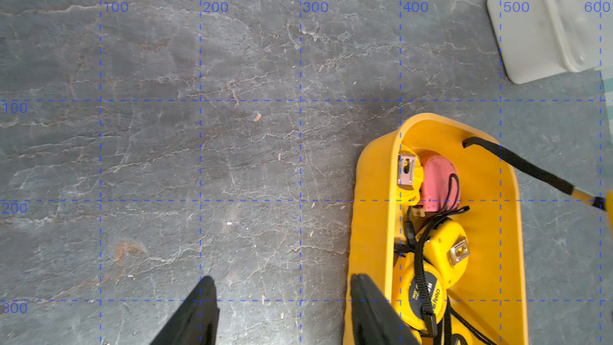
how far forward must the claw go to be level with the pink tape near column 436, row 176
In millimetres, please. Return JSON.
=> {"value_mm": 165}
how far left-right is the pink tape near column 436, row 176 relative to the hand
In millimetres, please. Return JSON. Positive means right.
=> {"right_mm": 166}
